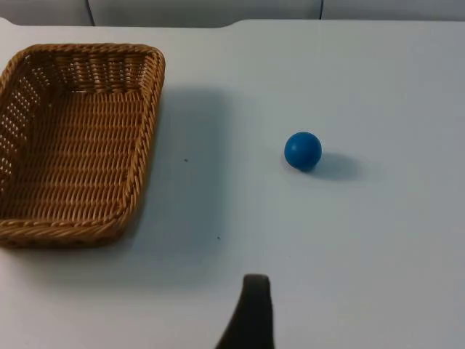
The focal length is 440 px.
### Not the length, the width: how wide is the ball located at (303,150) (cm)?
4 cm

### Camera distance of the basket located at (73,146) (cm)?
About 54 cm from the camera.

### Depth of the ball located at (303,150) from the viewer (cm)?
The ball located at (303,150) sits about 50 cm away.

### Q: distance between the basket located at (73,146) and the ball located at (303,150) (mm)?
approx 277 mm

